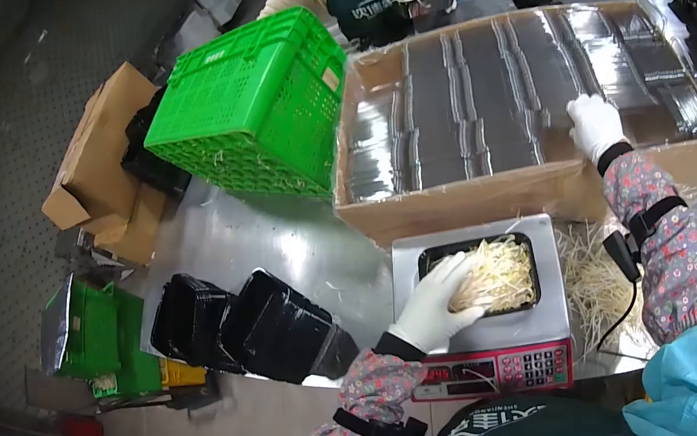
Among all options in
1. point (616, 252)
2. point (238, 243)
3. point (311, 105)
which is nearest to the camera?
point (616, 252)

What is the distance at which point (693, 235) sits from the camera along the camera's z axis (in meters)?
0.214

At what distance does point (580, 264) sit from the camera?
0.547m

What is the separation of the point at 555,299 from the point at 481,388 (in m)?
0.208

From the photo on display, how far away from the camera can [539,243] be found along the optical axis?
516 millimetres

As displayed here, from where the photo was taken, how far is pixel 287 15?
67.9 cm

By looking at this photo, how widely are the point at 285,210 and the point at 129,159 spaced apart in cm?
75.9

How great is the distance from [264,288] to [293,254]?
0.936 ft

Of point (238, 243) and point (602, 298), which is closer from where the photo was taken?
point (602, 298)

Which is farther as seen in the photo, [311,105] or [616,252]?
[311,105]

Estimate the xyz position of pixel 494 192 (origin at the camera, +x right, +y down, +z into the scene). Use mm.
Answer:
(233, -41, 522)

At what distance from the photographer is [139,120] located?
1.193 meters

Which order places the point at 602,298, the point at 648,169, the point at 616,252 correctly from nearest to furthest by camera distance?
the point at 648,169 → the point at 616,252 → the point at 602,298

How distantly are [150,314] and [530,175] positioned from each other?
1.292 metres

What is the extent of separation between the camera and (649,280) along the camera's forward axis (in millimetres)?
257

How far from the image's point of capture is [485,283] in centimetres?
47.2

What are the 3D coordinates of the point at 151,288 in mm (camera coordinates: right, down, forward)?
(-797, 270, 1211)

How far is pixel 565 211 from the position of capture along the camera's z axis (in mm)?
548

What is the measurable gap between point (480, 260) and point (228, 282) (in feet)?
2.437

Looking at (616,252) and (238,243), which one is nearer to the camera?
(616,252)

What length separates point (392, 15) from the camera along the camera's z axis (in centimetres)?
95.1

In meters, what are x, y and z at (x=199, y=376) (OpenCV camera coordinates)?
(-0.888, 0.878, 1.718)

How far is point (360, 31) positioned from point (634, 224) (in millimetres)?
1060
